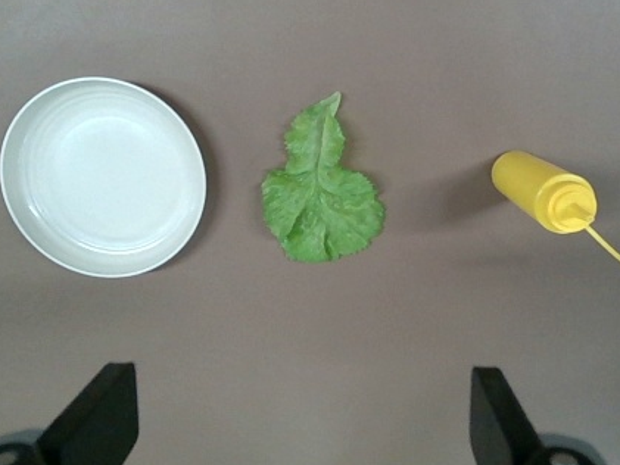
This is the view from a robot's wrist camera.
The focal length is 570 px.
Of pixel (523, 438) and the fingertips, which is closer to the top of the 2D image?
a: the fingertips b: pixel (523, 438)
a
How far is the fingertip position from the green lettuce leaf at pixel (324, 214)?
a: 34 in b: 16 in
b
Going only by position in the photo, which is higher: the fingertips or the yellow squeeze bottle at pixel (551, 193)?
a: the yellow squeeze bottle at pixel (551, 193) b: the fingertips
a
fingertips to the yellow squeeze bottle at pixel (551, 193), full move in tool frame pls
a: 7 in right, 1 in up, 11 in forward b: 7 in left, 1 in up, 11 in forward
a
